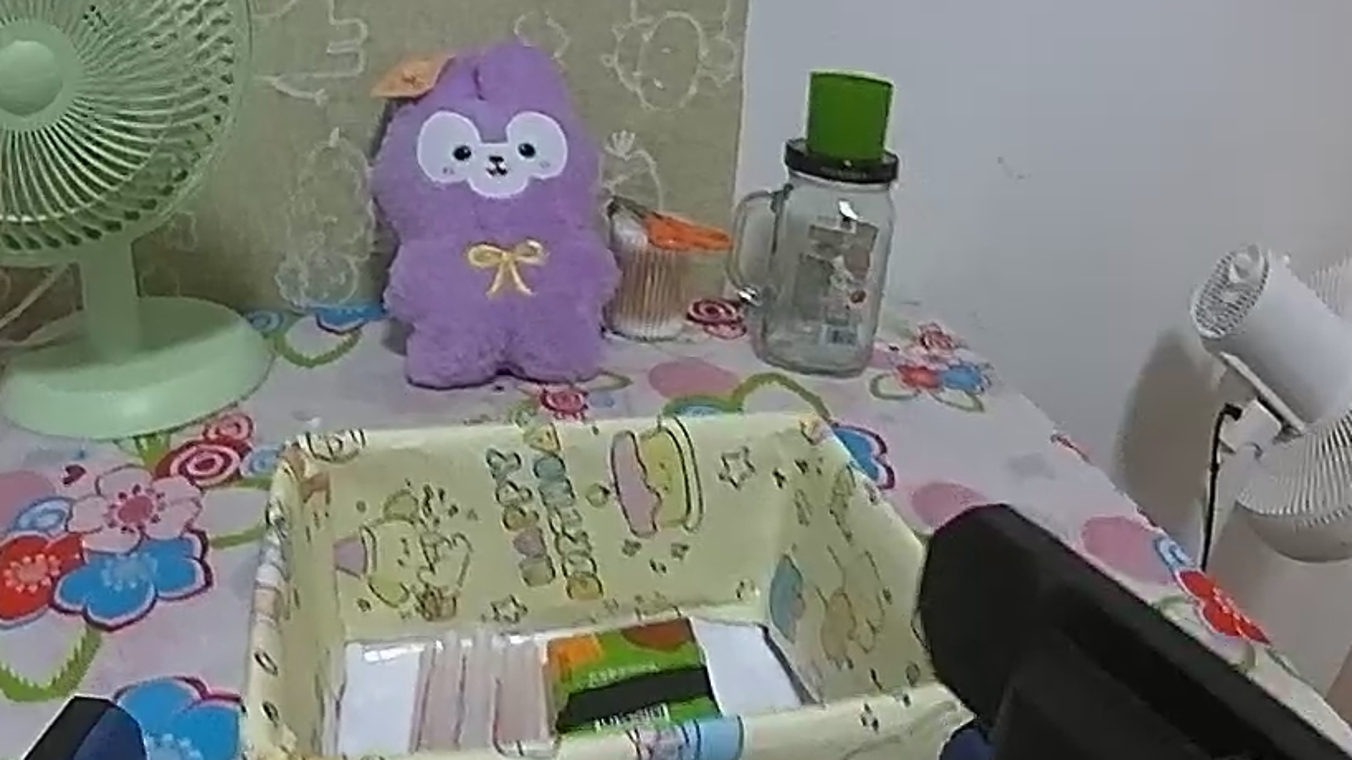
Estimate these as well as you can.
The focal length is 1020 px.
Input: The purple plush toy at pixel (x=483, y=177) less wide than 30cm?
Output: Yes
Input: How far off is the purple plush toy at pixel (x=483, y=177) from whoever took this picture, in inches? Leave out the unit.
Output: 23.1
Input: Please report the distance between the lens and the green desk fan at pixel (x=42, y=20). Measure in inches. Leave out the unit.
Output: 15.5
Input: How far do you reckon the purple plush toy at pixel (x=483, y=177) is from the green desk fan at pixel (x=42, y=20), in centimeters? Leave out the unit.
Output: 27.4
